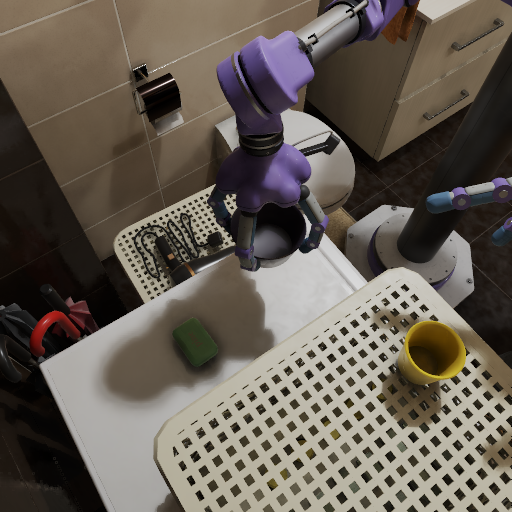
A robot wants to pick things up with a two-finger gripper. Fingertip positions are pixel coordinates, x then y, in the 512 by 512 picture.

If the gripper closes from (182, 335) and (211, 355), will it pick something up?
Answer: No

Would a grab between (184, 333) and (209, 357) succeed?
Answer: No

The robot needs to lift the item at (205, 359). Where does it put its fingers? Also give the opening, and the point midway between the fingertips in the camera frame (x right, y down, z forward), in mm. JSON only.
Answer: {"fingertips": [[178, 356], [212, 332]], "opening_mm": 74, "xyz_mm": [-109, 160, 848]}

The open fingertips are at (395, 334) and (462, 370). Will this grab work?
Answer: Yes

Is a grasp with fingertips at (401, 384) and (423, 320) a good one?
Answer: Yes

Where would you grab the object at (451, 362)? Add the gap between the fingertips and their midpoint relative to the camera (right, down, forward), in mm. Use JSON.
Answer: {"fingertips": [[393, 334], [448, 392]], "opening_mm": 90, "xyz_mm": [202, 131, 575]}

